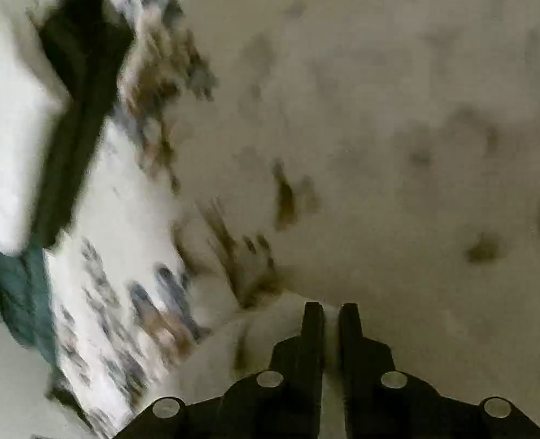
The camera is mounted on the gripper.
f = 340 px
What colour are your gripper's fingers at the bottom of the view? Your gripper's fingers are black.
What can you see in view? I can see pale fabric with a blurry pattern, a dark strip beside something white, a patch of teal and my gripper's fingers.
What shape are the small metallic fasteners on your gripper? Round
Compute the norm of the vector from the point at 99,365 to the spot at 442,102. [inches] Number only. 21.0
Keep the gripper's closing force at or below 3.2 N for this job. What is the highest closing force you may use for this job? The highest closing force I may use is 3.2 N.
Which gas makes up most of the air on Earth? Nitrogen makes up most of the air on Earth.
